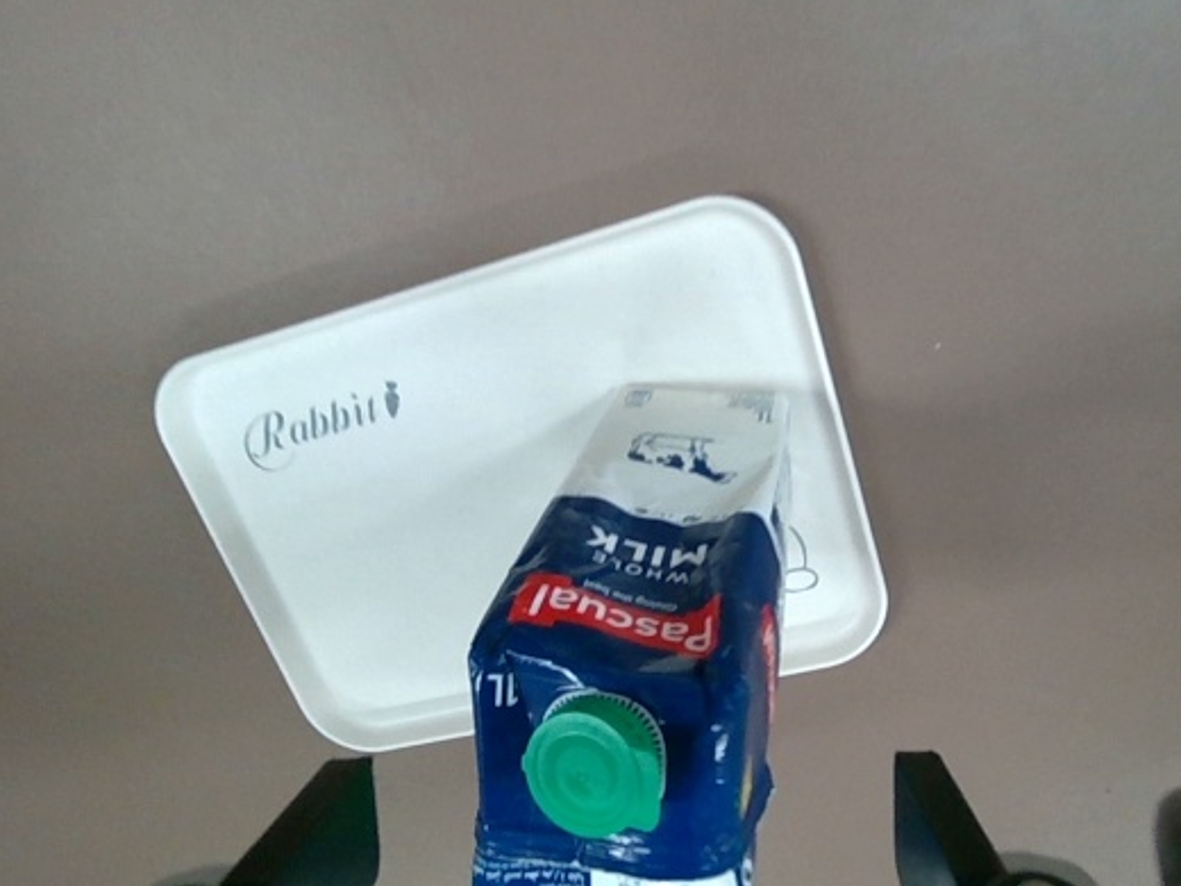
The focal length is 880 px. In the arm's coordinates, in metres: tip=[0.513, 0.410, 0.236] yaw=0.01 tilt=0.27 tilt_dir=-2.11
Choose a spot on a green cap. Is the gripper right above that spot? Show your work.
Green cap: at (593, 753)
Going straight down, the gripper lands at: (704, 526)
Error right in the picture: about -0.015 m
Error up in the picture: about -0.020 m
Picture right, in the arm's axes = (cos(yaw), sin(yaw)) = (cos(0.01), sin(0.01)) = (1.000, 0.010)
Picture up, in the arm's axes = (-sin(yaw), cos(yaw)) = (-0.010, 1.000)
Move = error right * picture right + error up * picture up = -0.015 * (1.000, 0.010) + (-0.020) * (-0.010, 1.000) = (-0.015, -0.020) m
Goal = tip + move = (0.513, 0.410) + (-0.015, -0.020) = (0.498, 0.390) m
Distance to move = sqrt((-0.015)^2 + (-0.020)^2) = 0.025 m
Lined up (within 0.02 m)? 0.025 >= 0.02, so no
